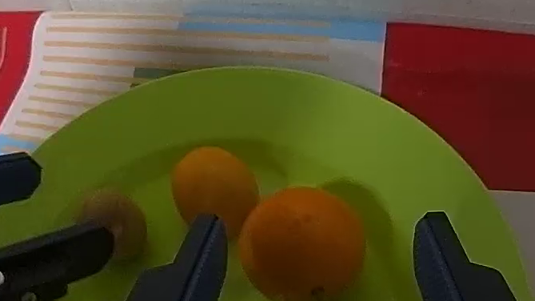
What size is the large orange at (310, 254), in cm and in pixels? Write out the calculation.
Actual size: about 3.8 cm
Edges: (259, 203), (344, 288)
Size in pixels = sqrt((344 - 259)^2 + (288 - 203)^2) = 120 px
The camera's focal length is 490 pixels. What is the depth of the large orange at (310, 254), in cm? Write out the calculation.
Distance = focal length * actual size / size in pixels = 490 * 3.8 / 120 = 15.5 cm
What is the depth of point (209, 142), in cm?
19.8
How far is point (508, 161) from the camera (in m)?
0.191
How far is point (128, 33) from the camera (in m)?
0.247
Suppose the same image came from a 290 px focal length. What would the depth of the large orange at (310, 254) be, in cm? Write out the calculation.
Distance = focal length * actual size / size in pixels = 290 * 3.8 / 120 = 9.2 cm
